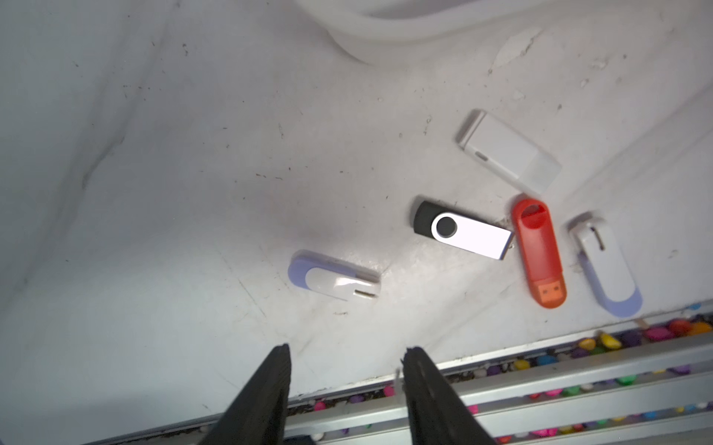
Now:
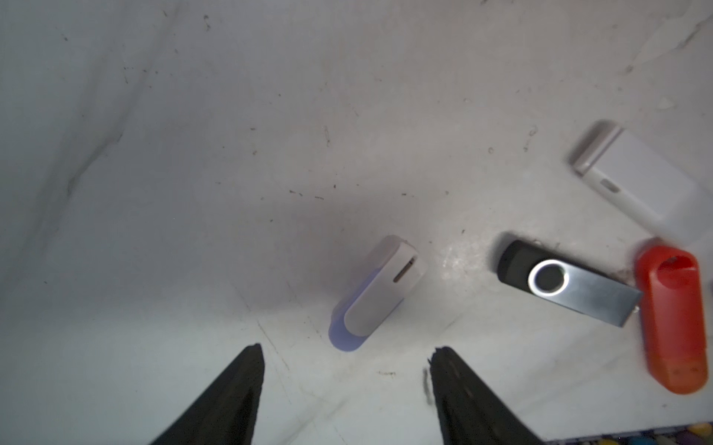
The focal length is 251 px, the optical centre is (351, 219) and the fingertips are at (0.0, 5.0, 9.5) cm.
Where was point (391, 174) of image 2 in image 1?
[331, 157]
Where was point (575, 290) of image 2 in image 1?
[464, 235]
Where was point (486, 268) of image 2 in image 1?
[406, 224]
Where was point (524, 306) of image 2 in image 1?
[437, 251]
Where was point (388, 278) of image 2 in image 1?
[337, 237]
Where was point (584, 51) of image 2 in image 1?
[458, 60]
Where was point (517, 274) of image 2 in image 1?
[424, 226]
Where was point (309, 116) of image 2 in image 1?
[266, 116]
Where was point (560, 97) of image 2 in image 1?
[445, 93]
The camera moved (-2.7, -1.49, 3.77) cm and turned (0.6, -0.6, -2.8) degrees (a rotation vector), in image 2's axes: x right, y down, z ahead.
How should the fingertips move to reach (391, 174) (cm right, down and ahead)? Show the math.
Same point in image 1: (331, 157)
Lens distortion: small
Corrected for the turn = (331, 157) rotated by (-0.6, 0.6, 2.8) degrees = (337, 159)
Shift in x = 337 - 391 = -54 px
Pixels from centre = 337 - 351 = -14 px
Depth = (focal length * move right - pixels from centre * move ahead) / shift = (251 * (-2.7) - (-14) * 3.77) / (-54) = (-677.7 - (-52.78)) / (-54) = -624.92 / (-54) = 11.6 cm
Right of the camera ~ 1.8 cm
Down from the camera ~ -1.9 cm
From the fingertips = (right, down, depth) - fingertips = (1.8, -1.9, 11.6) - (0.0, 5.0, 9.5) = (1.8, -6.9, 2.1) cm
Would closing now pinch that exact spot? no
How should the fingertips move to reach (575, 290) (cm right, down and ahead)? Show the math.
Same point in image 1: (464, 235)
Lens distortion: small
Corrected for the turn = (464, 235) rotated by (-0.6, 0.6, 2.8) degrees = (466, 243)
Shift in x = 466 - 575 = -109 px
Pixels from centre = 466 - 351 = 115 px
Depth = (focal length * move right - pixels from centre * move ahead) / shift = (251 * (-2.7) - 115 * 3.77) / (-109) = (-677.7 - 433.55) / (-109) = -1111.25 / (-109) = 10.2 cm
Right of the camera ~ 9.1 cm
Down from the camera ~ 2.7 cm
From the fingertips = (right, down, depth) - fingertips = (9.1, 2.7, 10.2) - (0.0, 5.0, 9.5) = (9.1, -2.3, 0.7) cm
Would closing now pinch that exact spot? no
